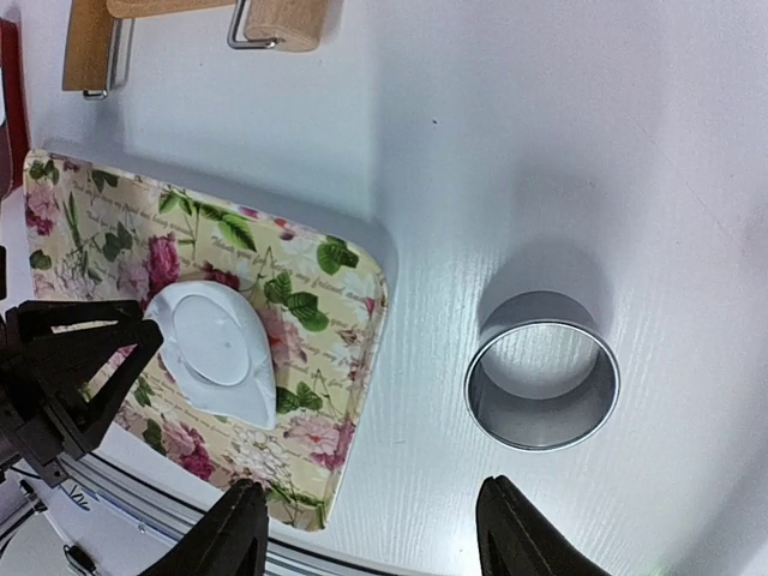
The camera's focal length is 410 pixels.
Operator: What's the sideways correction so the jaws line up with the flowered tray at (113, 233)? Roughly is fine.
Robot: left by 7 inches
Operator: How far ahead of the fingertips is the flowered tray, measured along the gripper's pointing direction? Roughly is fine.
Robot: 6 inches
Operator: As seen by the hand camera, should the hand move up or down to line up on the flowered tray?
Robot: up
